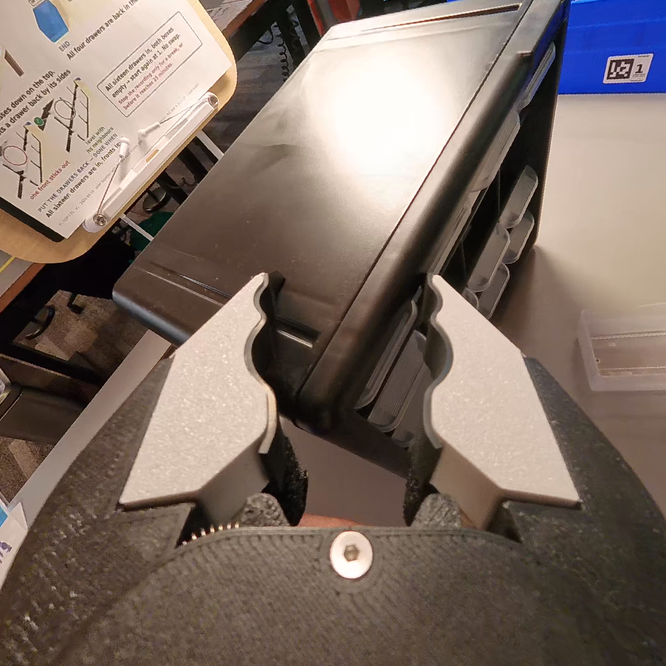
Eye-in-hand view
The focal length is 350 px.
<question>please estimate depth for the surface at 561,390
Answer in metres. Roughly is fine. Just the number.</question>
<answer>0.08</answer>
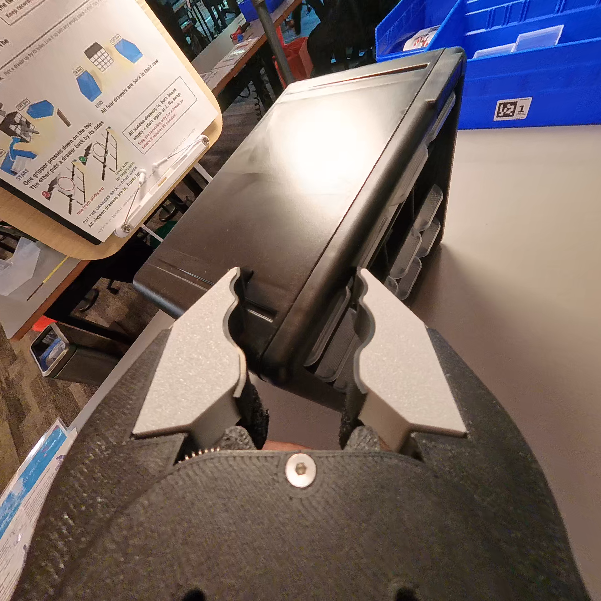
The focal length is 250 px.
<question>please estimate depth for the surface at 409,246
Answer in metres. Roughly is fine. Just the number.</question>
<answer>0.25</answer>
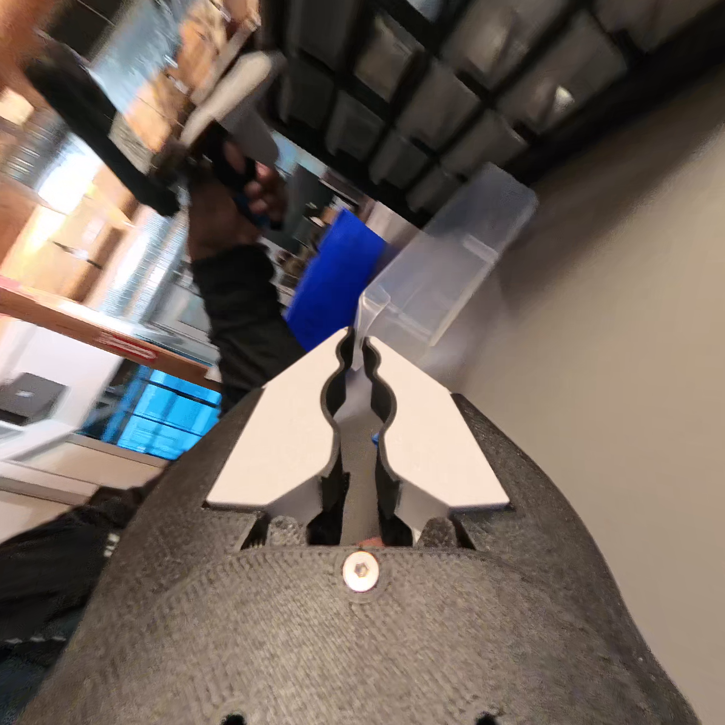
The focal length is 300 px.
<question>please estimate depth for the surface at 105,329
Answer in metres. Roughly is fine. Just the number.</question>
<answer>2.55</answer>
